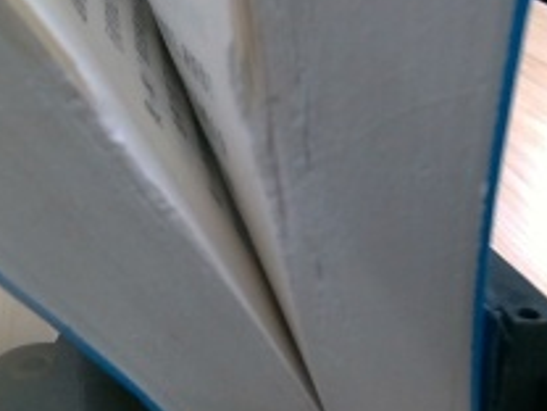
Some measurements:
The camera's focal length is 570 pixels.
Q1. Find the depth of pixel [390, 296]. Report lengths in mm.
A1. 62 mm

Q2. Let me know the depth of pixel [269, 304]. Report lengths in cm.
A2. 6.6 cm

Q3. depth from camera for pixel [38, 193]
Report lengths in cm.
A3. 5.1 cm

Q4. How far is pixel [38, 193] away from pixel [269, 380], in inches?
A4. 1.4 in

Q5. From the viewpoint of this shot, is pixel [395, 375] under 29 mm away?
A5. nope

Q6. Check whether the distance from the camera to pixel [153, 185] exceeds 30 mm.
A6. yep

